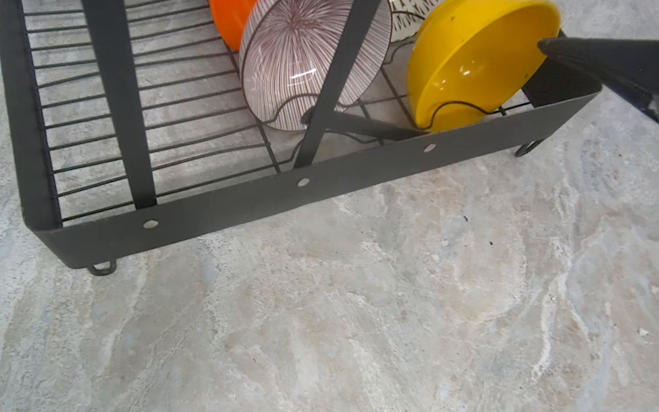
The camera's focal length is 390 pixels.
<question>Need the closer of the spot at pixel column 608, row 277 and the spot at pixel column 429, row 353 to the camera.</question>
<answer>spot at pixel column 429, row 353</answer>
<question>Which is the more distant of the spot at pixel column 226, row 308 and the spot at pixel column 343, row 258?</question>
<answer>spot at pixel column 343, row 258</answer>
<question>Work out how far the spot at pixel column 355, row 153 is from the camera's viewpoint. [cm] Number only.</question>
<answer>25.4</answer>
